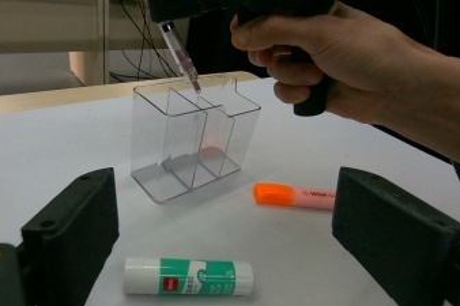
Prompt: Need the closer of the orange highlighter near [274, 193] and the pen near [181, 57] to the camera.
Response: The nearer one is the pen.

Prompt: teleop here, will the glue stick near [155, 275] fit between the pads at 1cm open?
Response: No.

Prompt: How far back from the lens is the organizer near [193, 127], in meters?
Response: About 0.26m.

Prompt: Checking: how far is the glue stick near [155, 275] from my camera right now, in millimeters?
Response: Roughly 211mm.

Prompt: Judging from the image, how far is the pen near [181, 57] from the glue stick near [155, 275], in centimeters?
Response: I'd say 17cm.

